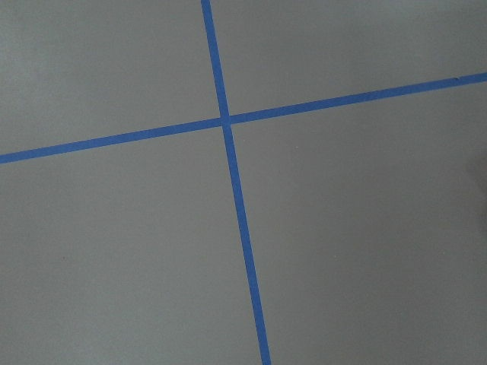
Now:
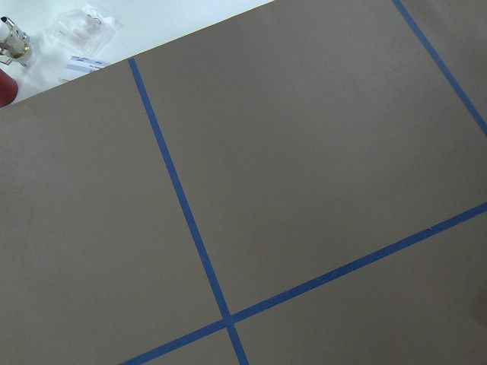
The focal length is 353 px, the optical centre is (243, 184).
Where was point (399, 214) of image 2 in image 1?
[432, 56]
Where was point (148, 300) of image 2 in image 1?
[146, 82]
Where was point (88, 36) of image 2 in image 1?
out of view
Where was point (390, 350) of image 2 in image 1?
[378, 183]
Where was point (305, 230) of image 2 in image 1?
[328, 48]
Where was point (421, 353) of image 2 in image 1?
[406, 192]
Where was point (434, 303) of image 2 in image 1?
[435, 150]
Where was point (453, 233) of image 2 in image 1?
[479, 89]
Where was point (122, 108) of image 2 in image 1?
out of view
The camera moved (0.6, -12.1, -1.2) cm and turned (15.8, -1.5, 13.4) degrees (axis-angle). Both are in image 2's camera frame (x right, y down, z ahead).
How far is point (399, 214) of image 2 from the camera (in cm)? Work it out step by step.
Match in image 1: (432, 56)
Lens distortion: small
Corrected for the turn = (432, 56) rotated by (-15.8, 1.5, -13.4) degrees = (408, 119)
Disparity in y = 119 − 214 = -95 px
Pixels from centre = 119 − 184 = -65 px
Depth = (focal length × move down − pixels from centre × move ahead) ÷ disparity = (353 × (-12.1) − (-65) × (-1.2)) ÷ (-95) = (-4271.3 − 78) ÷ (-95) = -4349.3 ÷ (-95) = 45.8 cm
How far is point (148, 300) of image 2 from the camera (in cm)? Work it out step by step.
Match in image 1: (146, 82)
Lens distortion: small
Corrected for the turn = (146, 82) rotated by (-15.8, 1.5, -13.4) degrees = (150, 204)
Disparity in y = 204 − 300 = -96 px
Pixels from centre = 204 − 184 = 20 px
Depth = (focal length × move down − pixels from centre × move ahead) ÷ disparity = (353 × (-12.1) − 20 × (-1.2)) ÷ (-96) = (-4271.3 − (-24)) ÷ (-96) = -4247.3 ÷ (-96) = 44.2 cm
